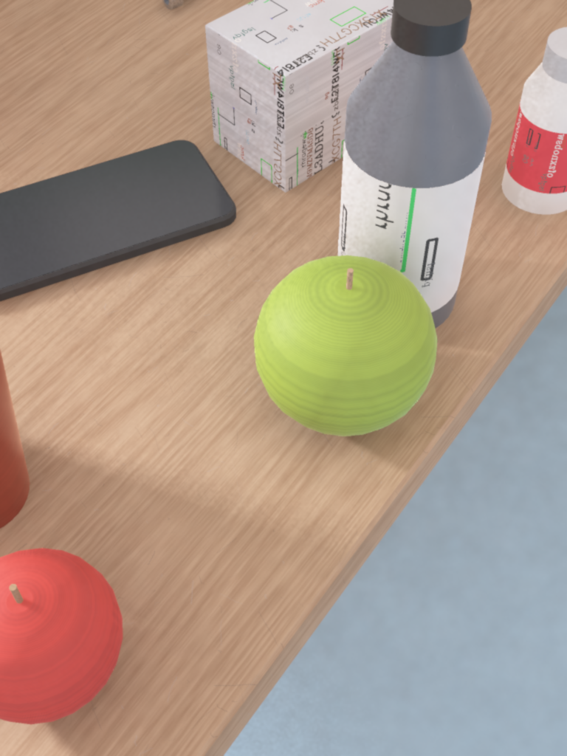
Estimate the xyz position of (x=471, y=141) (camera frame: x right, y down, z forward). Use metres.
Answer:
(0.077, -0.097, 0.392)

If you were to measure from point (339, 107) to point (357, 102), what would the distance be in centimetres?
13.5

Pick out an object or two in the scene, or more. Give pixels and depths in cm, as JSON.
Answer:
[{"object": "box", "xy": [291, 80], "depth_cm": 48.7}]

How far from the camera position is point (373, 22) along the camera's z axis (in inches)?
20.09

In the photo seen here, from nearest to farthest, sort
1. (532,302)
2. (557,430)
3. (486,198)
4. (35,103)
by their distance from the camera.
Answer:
(532,302) → (486,198) → (35,103) → (557,430)

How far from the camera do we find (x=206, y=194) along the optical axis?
1.741 ft

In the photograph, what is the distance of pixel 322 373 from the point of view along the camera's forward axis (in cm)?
39.0

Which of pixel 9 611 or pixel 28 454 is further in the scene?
pixel 28 454

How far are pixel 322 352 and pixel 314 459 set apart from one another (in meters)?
0.065

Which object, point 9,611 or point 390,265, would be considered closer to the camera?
point 9,611

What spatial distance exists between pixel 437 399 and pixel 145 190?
204 millimetres

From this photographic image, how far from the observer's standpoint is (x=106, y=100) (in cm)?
59.7

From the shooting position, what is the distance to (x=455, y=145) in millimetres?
389

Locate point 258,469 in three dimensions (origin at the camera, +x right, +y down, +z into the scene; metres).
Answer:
(-0.011, 0.041, 0.430)

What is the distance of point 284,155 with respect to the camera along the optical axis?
20.56 inches

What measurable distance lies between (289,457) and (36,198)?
0.216m

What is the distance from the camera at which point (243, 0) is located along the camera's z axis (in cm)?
66.6

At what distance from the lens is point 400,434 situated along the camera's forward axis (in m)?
0.442
